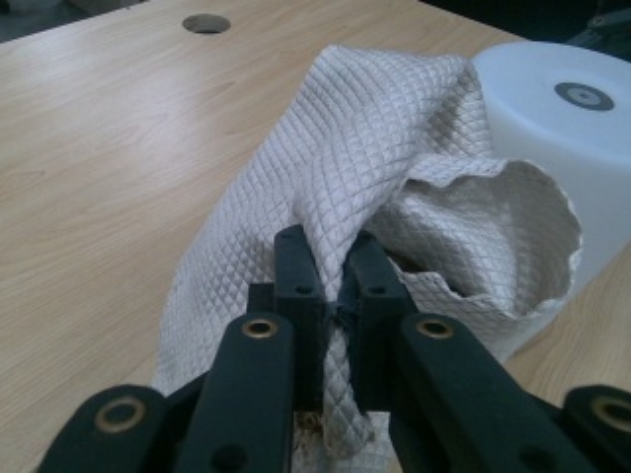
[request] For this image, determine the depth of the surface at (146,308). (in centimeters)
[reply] 21.0
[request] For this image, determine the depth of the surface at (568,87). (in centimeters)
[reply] 15.4
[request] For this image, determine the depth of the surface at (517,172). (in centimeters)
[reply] 9.8
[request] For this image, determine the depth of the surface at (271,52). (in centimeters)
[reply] 40.6
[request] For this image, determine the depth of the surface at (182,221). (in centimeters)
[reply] 25.1
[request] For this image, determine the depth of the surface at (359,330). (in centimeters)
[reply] 7.8
